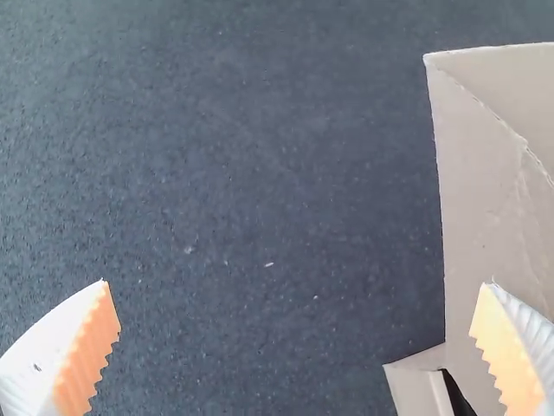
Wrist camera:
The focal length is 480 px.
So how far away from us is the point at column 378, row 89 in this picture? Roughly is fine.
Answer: 13 inches
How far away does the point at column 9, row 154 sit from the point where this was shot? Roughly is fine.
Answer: 11 inches
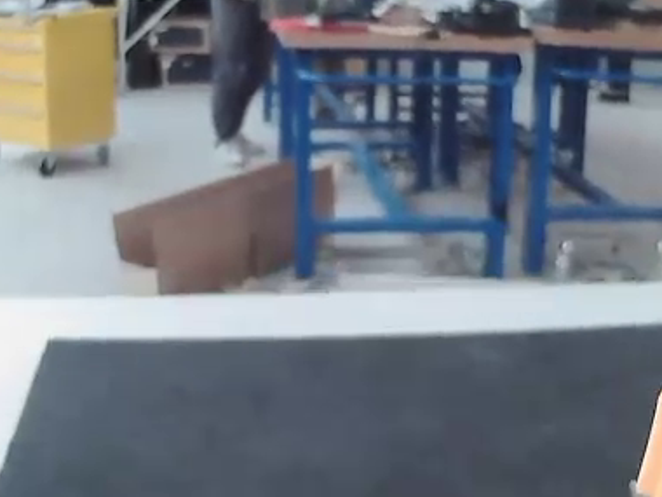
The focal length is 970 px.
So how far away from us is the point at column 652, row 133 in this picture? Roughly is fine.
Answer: 219 inches
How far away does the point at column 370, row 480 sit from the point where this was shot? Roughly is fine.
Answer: 29 inches
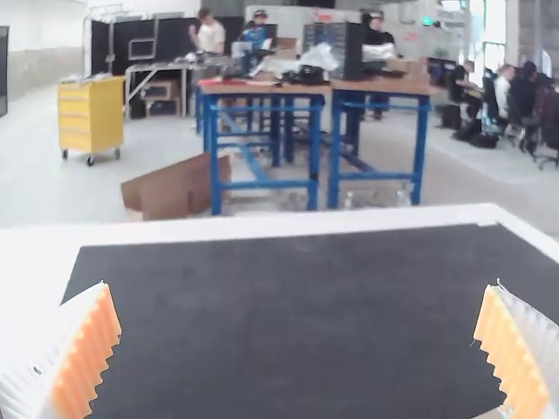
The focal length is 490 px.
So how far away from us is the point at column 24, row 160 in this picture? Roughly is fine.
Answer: 168 inches
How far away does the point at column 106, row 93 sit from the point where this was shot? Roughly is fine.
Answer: 161 inches
